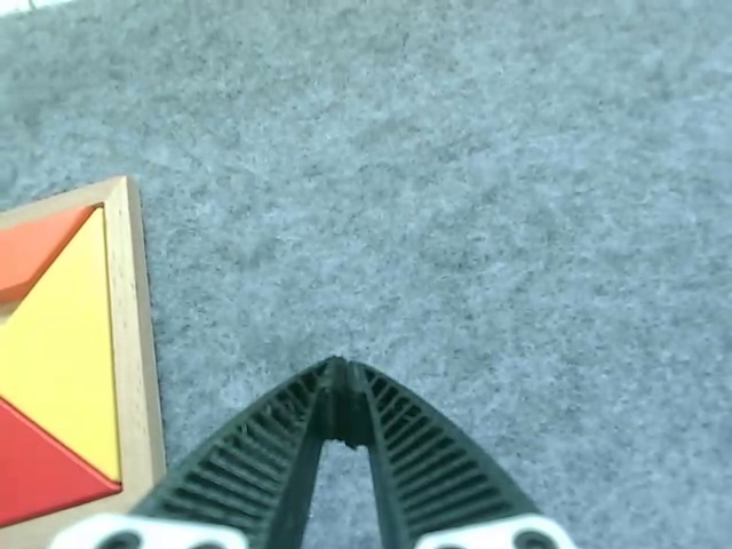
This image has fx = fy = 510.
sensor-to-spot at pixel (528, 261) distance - 16.2 centimeters
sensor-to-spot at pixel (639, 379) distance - 14.6 centimeters
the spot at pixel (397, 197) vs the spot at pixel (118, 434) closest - the spot at pixel (118, 434)
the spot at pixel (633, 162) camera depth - 17.0 centimeters
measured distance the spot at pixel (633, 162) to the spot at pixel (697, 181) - 2.0 centimeters
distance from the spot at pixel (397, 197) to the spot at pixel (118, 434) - 11.4 centimeters
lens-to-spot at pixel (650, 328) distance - 15.0 centimeters
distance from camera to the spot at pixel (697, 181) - 16.4 centimeters
